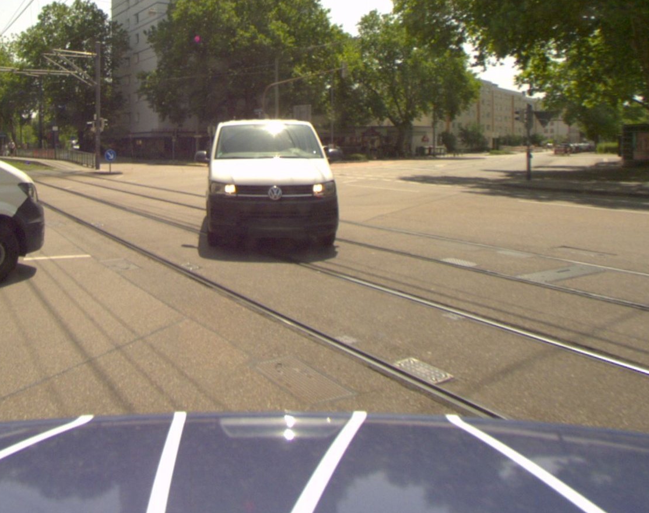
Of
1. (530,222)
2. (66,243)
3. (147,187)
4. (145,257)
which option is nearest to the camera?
(145,257)

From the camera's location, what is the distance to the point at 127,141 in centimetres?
5993

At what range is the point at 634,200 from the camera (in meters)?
18.4

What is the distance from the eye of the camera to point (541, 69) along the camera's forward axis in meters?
41.7

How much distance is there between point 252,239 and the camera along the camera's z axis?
9.00m

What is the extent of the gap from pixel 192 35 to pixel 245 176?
43.7 m

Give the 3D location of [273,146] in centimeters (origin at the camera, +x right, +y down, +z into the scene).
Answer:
(-96, -195, 956)

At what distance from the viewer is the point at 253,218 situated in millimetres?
7534

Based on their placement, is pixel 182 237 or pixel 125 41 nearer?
pixel 182 237

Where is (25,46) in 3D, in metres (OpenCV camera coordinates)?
(-41.10, -28.18, 62.63)

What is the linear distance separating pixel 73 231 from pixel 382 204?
27.2 feet

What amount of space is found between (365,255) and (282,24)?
43.9 meters

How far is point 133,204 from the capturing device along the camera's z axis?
13.4 metres

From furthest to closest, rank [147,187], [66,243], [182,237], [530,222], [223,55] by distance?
[223,55] > [147,187] > [530,222] > [182,237] > [66,243]

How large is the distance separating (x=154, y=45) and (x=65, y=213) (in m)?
53.6

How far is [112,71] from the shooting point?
63.1 m

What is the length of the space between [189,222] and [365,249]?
395 cm

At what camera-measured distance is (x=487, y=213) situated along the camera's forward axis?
13.6 metres

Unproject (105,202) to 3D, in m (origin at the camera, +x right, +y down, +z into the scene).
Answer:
(-6.14, -1.36, 13.94)

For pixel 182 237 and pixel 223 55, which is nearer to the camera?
pixel 182 237

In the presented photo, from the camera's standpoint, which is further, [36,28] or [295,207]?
[36,28]

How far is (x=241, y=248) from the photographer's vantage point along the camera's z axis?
330 inches

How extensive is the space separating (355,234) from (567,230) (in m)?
3.97
